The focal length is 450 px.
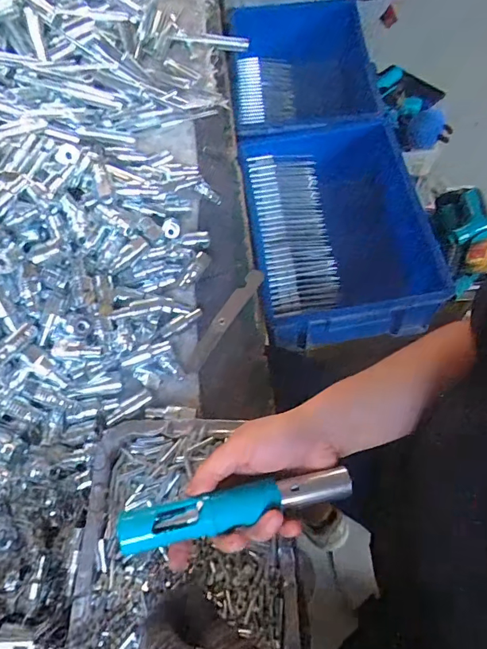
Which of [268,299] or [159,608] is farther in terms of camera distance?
[268,299]

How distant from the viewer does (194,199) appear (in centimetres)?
57.2

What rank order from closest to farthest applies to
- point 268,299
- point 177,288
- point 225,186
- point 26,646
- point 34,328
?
1. point 26,646
2. point 34,328
3. point 177,288
4. point 225,186
5. point 268,299

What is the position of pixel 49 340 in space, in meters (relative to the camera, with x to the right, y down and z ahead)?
(-0.199, 0.016, 0.461)

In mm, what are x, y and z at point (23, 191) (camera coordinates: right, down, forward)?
(-231, -139, 473)

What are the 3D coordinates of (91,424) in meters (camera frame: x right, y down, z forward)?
(-0.153, 0.100, 0.454)

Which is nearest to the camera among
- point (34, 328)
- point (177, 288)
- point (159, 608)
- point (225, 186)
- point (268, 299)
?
point (159, 608)

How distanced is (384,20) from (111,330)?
1042 millimetres

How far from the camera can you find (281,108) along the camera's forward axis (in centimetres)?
108.9

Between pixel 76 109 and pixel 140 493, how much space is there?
48.4cm

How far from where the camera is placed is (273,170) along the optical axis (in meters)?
0.864

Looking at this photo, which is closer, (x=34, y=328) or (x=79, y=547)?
(x=79, y=547)

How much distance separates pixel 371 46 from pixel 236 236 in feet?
2.706

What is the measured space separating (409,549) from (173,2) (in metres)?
0.907

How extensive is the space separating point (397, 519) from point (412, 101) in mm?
838

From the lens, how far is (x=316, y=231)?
2.819ft

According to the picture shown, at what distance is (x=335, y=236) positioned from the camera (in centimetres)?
85.9

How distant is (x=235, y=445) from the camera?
351 millimetres

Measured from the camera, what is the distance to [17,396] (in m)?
0.444

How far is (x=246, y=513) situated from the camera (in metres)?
0.335

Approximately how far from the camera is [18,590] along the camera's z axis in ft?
1.244

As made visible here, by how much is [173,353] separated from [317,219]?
0.498 m
